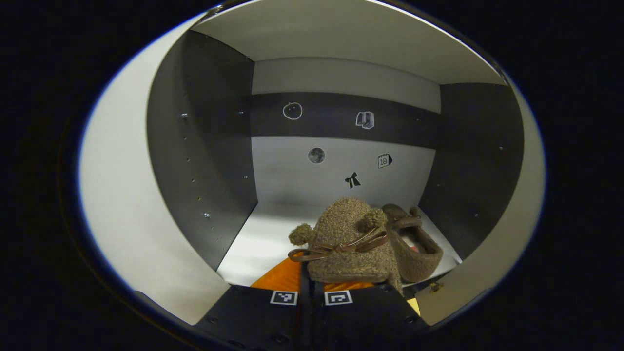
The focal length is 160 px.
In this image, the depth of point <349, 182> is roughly 40.4 centimeters.
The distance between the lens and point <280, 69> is 28.8 centimeters.
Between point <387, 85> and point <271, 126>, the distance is 31.7 centimeters.
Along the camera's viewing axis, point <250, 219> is 36.3 centimeters out.
